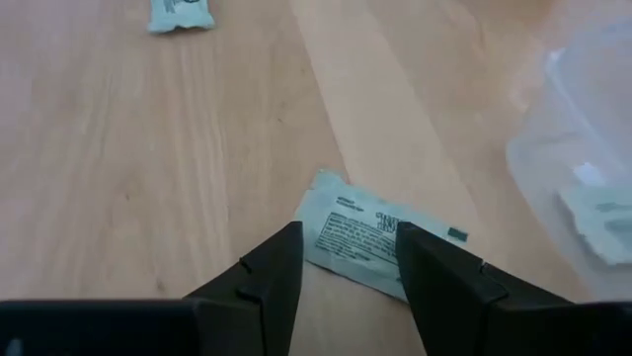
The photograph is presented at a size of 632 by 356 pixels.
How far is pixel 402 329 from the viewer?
10.6 centimetres

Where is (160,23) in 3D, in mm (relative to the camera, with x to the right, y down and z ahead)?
(-84, -84, 171)

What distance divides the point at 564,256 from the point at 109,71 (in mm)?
211

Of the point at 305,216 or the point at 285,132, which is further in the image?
the point at 285,132

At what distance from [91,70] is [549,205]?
21.2 centimetres

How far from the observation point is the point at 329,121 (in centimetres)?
14.8

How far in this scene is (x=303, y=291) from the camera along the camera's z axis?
11.0 cm

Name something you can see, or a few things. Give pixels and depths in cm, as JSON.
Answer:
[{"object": "stevia sachet", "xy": [380, 237], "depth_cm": 11.9}]

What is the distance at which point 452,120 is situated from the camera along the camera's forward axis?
15.4cm

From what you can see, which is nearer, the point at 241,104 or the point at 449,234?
the point at 449,234

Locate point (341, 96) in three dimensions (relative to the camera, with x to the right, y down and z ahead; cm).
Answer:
(1.2, -4.1, 15.7)

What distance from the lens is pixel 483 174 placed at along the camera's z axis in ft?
0.457

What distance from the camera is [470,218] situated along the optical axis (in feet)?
0.422

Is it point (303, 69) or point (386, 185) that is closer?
point (386, 185)

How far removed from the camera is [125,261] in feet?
0.359

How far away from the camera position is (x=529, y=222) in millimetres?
128

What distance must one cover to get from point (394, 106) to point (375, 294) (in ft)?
0.292

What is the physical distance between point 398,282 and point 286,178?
5.8 cm
